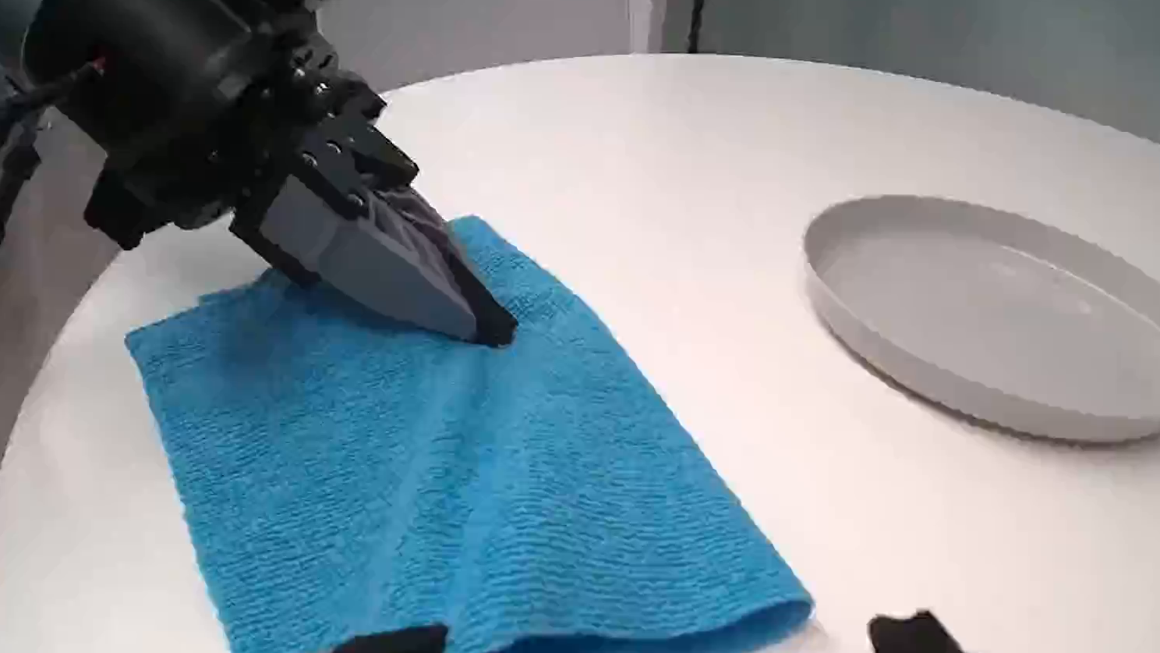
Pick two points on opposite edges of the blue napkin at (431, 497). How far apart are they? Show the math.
Actual span ≈ 13.9 cm
Edge pixels: (220, 616), (644, 379)
Apparent span = sqrt((644 - 220)^2 + (616 - 379)^2) = 486 px
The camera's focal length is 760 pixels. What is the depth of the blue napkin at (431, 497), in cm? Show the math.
Distance = focal length * actual span / apparent span = 760 * 13.9 / 486 = 21.7 cm
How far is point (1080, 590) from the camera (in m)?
0.213
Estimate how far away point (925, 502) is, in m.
0.235
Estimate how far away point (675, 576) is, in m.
0.189
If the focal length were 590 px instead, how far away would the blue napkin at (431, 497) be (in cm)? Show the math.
Distance = focal length * actual span / apparent span = 590 * 13.9 / 486 = 16.9 cm
